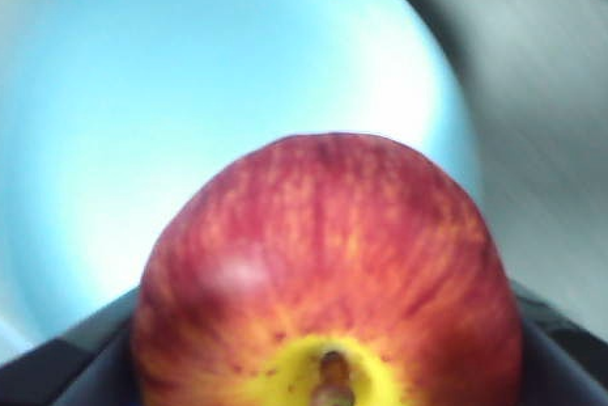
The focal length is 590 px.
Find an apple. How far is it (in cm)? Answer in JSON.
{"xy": [327, 295], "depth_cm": 7.7}
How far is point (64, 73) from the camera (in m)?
0.264
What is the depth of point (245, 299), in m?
0.077
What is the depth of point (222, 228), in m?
0.080
